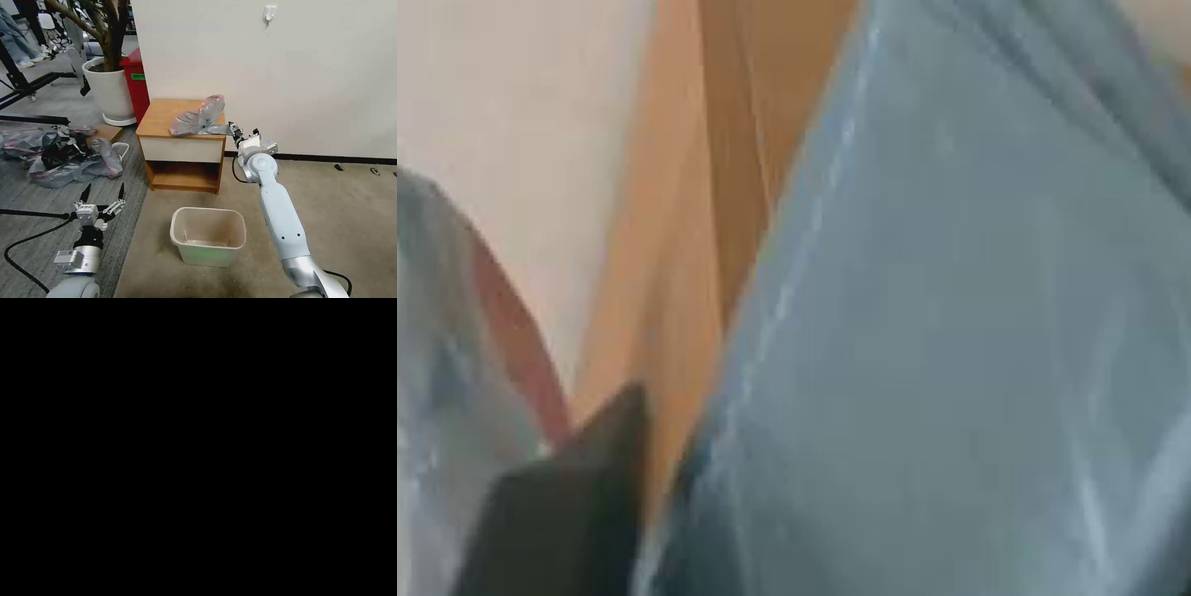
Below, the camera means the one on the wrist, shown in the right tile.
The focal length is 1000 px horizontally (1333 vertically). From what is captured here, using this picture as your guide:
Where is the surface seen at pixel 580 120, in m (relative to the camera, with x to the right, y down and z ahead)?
(-0.091, -0.056, 0.421)

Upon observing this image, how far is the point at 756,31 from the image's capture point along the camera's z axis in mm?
310

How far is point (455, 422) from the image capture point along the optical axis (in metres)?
0.18

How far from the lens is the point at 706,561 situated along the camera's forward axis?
0.391ft

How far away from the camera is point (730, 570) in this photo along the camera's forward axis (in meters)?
0.12

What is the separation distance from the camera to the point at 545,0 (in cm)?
39.6

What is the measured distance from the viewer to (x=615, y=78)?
0.42 m

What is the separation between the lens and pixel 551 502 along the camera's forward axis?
110 mm

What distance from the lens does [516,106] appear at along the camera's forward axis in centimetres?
41.3

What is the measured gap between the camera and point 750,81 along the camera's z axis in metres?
0.29

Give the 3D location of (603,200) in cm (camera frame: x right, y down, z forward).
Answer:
(-8.4, -3.2, 43.7)
